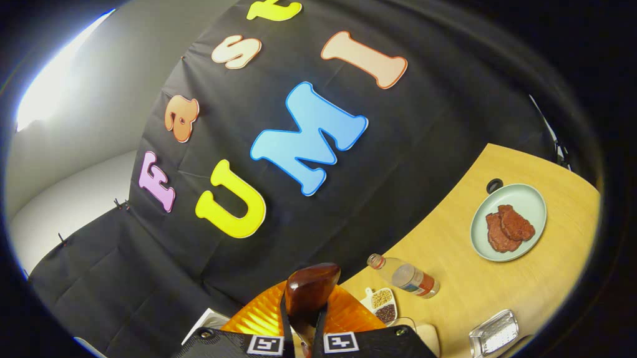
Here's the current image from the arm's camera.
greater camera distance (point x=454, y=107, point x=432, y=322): point x=454, y=107
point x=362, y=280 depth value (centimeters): 60.9
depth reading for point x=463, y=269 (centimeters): 31.7
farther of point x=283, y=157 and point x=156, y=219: point x=156, y=219
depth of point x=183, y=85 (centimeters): 69.6
